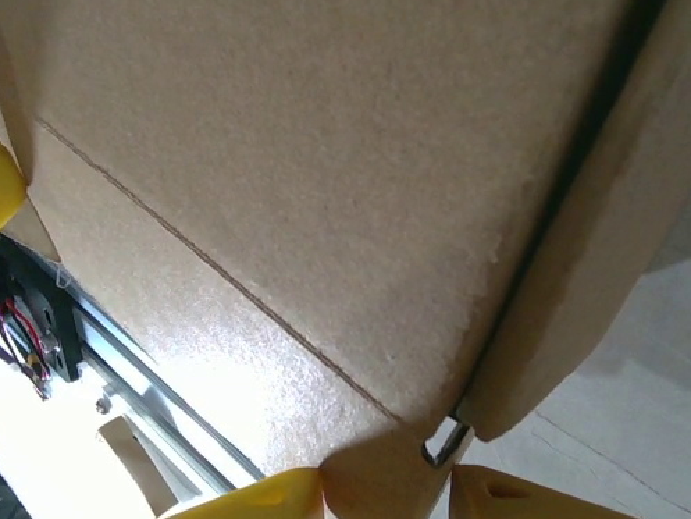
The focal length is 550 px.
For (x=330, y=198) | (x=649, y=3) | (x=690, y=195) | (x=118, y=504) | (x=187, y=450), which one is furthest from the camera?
(x=118, y=504)

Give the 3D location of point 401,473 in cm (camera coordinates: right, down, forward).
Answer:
(0.8, 2.9, 7.3)

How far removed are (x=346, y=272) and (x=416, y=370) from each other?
14 millimetres

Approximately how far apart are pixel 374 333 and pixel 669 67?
40mm

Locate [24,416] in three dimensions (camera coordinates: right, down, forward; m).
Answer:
(-0.316, 0.155, 0.545)

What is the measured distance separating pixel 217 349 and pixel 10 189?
0.244ft

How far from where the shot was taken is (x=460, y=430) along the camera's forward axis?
6.9 centimetres

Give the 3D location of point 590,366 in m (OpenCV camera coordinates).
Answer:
(0.049, 0.022, 0.107)

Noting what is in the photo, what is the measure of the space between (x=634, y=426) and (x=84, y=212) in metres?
0.12

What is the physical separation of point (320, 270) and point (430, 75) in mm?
28

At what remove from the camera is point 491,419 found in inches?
2.49

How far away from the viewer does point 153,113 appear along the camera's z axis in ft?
0.27

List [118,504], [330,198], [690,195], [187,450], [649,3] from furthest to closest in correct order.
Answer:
[118,504] → [187,450] → [690,195] → [330,198] → [649,3]

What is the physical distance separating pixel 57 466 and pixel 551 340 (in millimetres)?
586

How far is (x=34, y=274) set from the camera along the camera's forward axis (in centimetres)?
32.8

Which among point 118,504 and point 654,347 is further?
point 118,504

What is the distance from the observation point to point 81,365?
1.123 ft

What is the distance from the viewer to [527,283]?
0.05m

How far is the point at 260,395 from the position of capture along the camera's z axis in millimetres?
90

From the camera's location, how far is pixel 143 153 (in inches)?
3.43

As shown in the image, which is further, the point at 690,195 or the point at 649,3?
the point at 690,195

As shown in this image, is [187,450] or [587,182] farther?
[187,450]

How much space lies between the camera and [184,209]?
8.5cm
